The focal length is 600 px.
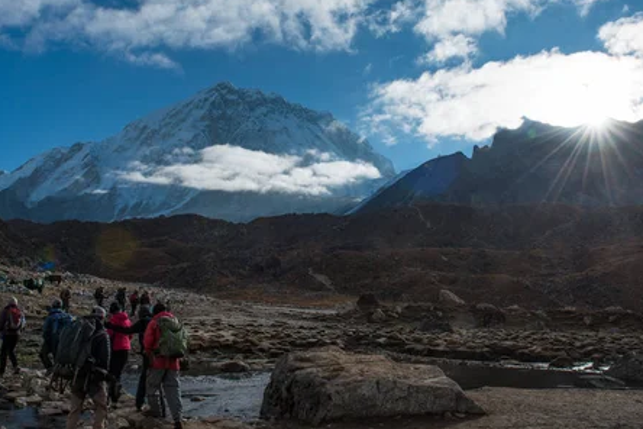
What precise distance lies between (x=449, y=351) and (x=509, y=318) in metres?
14.7

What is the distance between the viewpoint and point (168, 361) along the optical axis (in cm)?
983

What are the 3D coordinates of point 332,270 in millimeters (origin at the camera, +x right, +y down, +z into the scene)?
(1416, 7156, 77162)

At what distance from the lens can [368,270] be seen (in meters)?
74.7

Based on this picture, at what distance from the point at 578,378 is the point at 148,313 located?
14.5 meters

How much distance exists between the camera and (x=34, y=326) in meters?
24.1

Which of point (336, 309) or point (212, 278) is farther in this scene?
point (212, 278)

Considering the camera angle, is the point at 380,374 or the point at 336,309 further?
the point at 336,309

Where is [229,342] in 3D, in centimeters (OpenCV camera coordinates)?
(-364, 508, 2399)

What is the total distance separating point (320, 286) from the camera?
7267cm

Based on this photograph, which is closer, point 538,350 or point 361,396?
point 361,396

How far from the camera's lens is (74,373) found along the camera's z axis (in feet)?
27.8

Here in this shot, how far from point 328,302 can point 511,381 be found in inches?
1678

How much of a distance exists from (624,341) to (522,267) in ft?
135

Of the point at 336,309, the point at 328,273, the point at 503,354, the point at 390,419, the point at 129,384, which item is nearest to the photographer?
the point at 390,419

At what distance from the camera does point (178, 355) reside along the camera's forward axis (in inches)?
387

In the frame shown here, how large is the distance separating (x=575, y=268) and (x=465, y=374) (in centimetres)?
5100

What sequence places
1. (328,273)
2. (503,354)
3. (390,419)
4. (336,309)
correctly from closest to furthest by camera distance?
1. (390,419)
2. (503,354)
3. (336,309)
4. (328,273)

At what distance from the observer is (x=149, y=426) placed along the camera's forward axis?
9.55 metres

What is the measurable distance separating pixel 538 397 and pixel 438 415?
13.8 feet

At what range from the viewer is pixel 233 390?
15.8 meters

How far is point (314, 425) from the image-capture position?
35.4 ft

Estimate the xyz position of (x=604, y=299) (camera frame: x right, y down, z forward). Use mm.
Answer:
(25377, 7587, 53671)
